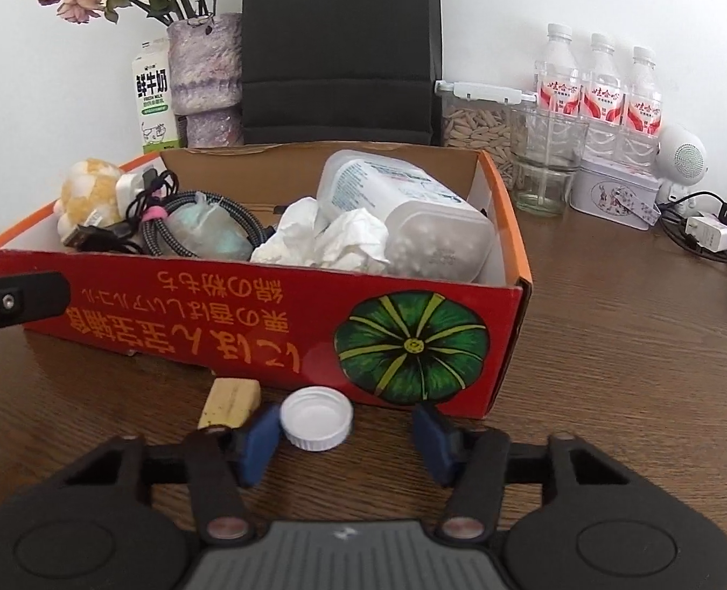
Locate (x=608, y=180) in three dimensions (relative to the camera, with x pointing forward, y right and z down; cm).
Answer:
(37.7, 27.6, -13.1)

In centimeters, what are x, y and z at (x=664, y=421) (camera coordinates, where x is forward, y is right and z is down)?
(15.8, 15.9, 6.4)

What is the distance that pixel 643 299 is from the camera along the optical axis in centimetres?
25.5

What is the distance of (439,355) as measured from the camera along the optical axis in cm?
14.9

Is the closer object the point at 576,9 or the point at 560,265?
the point at 560,265

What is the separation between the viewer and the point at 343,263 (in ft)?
0.508

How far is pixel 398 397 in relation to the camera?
0.168 m

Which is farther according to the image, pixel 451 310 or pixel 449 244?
pixel 449 244

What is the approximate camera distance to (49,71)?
63.3 cm

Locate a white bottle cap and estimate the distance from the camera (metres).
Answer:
(317, 418), 0.154 metres

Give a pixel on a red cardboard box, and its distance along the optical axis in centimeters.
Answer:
(239, 315), 15.8 centimeters

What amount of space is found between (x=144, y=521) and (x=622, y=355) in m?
0.247

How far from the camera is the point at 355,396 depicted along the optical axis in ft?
0.566

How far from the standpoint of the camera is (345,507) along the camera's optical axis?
133mm

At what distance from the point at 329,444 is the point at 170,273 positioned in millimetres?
96

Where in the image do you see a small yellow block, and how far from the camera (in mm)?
(231,402), 160 mm

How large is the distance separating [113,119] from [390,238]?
81.3 centimetres

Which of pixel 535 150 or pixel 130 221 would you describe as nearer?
pixel 130 221

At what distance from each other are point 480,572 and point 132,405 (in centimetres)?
18.4

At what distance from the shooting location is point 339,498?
0.448ft

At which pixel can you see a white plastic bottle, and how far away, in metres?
(400, 207), 0.167 metres
